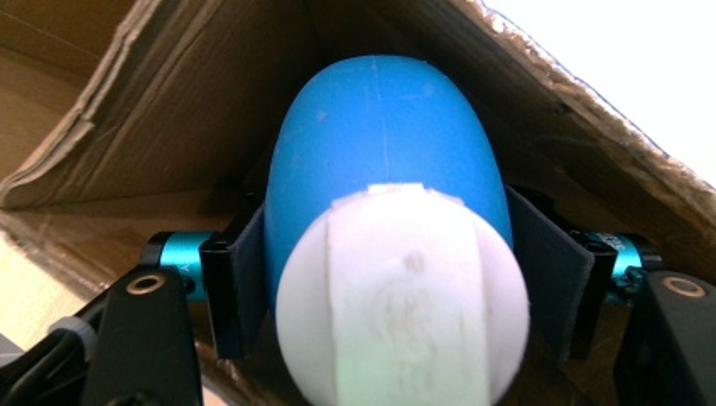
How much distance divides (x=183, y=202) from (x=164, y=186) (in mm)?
14

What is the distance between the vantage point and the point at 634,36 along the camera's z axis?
224 millimetres

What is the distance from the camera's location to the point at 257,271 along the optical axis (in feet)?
0.282

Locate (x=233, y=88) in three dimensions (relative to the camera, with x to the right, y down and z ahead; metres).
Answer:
(-0.046, -0.042, 0.136)

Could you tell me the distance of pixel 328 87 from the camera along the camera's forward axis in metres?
0.094

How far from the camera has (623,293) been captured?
7.5cm

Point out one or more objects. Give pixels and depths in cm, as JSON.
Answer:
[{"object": "blue bottle", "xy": [389, 151], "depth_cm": 7.9}]

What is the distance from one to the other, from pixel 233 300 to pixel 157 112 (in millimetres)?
64

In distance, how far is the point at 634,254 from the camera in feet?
0.257

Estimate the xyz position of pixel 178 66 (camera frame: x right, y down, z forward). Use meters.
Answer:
(-0.048, -0.037, 0.099)

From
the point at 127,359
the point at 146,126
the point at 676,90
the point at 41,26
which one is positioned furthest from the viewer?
the point at 676,90

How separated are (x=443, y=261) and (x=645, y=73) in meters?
0.251

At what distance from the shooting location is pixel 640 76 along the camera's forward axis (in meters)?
0.224

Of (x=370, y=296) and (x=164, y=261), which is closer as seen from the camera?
(x=370, y=296)

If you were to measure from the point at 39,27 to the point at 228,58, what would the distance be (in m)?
0.123

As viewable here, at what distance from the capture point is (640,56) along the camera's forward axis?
0.734 ft

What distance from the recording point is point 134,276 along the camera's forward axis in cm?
6.9

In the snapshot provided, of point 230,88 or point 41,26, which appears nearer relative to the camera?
point 230,88
